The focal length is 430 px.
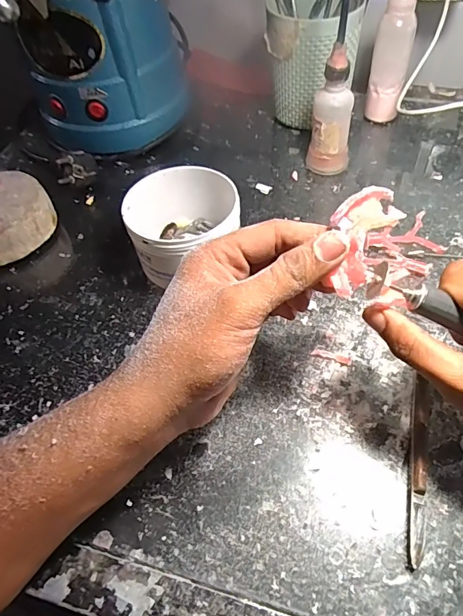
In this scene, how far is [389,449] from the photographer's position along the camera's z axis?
0.888ft

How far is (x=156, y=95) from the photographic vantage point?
0.501 meters

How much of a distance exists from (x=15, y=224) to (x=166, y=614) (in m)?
0.333

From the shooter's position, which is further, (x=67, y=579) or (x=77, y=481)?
(x=67, y=579)

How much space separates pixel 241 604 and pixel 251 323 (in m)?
0.160

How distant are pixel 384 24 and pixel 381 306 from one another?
360 millimetres

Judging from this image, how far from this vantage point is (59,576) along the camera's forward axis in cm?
24.4

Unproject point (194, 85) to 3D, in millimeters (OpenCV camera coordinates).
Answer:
(-45, -278, 581)

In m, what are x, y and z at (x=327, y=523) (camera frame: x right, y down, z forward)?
(0.058, 0.131, 0.245)

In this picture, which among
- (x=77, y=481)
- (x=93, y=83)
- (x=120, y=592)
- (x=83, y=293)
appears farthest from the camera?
(x=93, y=83)

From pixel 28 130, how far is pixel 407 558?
2.004 feet

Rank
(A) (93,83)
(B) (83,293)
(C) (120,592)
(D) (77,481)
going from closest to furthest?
(D) (77,481)
(C) (120,592)
(B) (83,293)
(A) (93,83)

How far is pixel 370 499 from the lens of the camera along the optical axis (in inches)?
9.93

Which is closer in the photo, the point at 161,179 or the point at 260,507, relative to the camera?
the point at 260,507

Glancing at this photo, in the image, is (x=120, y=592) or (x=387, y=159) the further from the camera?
(x=387, y=159)

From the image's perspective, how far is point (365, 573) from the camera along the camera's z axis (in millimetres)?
227

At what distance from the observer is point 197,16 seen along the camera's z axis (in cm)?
62.6

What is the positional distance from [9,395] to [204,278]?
0.198 metres

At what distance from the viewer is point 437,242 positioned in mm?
386

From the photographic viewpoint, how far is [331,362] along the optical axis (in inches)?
12.43

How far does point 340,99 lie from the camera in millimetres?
416

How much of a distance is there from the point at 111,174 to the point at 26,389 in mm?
264

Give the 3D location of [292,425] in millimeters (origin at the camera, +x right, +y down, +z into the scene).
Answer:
(42, 82, 288)
